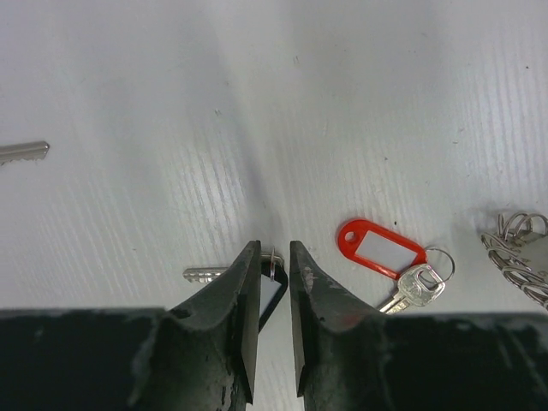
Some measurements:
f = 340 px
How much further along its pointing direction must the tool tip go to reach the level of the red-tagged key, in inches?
0.5
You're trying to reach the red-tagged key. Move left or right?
right
